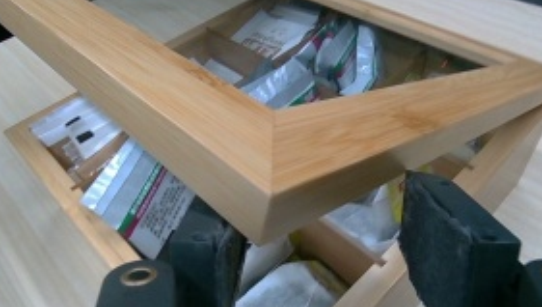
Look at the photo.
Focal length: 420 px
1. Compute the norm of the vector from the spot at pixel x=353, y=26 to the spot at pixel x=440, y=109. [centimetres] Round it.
18 cm
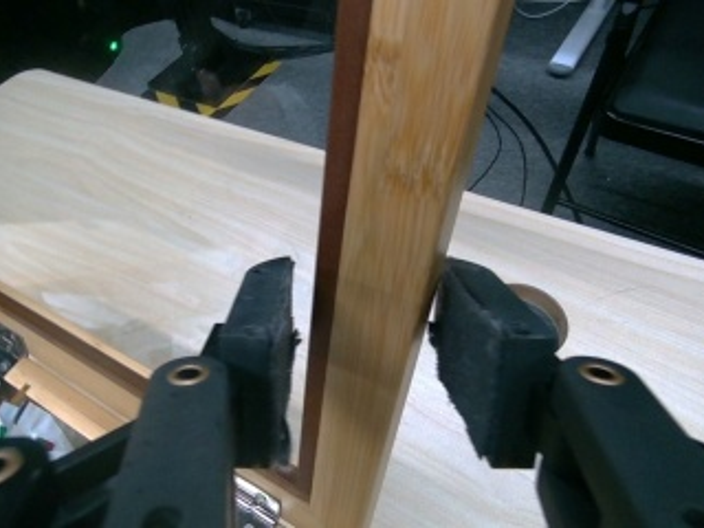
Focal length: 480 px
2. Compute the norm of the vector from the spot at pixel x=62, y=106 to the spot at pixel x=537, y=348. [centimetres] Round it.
51 cm
